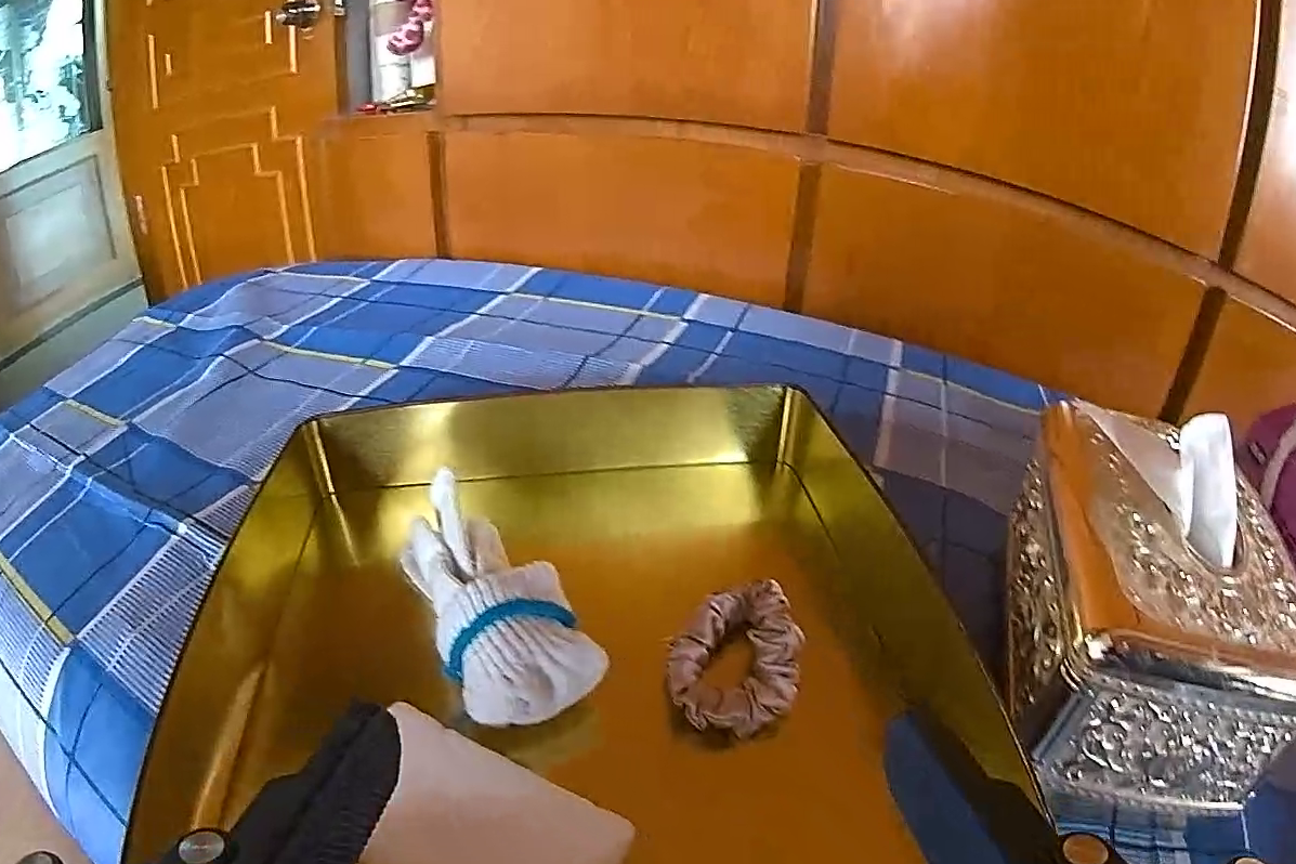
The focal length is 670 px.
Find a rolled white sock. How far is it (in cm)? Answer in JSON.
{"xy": [512, 632], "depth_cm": 22.4}
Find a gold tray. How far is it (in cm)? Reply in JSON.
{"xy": [539, 443], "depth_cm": 35.6}
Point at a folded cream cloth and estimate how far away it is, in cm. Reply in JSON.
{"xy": [501, 849], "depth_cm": 18.3}
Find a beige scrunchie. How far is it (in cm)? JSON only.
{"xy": [736, 654], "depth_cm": 26.9}
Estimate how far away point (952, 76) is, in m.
0.397
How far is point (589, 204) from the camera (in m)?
0.589
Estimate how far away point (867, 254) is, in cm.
52.2
